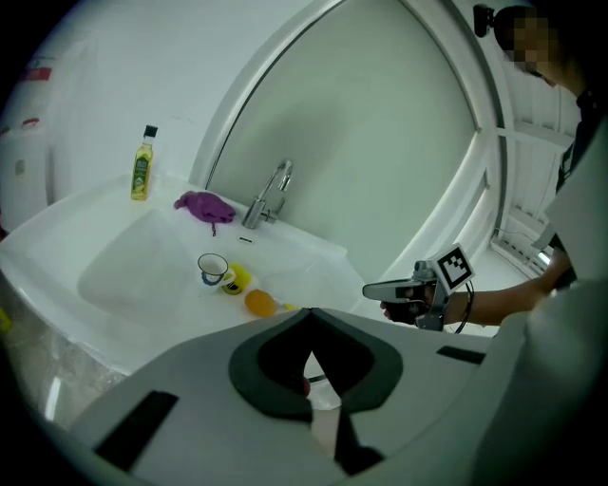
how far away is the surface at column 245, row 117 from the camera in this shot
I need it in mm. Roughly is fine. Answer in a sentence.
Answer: It's roughly 427 millimeters from the lens.
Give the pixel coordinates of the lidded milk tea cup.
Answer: This photo doesn't show any lidded milk tea cup.
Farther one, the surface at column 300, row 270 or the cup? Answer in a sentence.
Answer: That's the surface at column 300, row 270.
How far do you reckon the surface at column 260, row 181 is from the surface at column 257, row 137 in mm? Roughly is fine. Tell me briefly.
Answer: ~185 millimeters
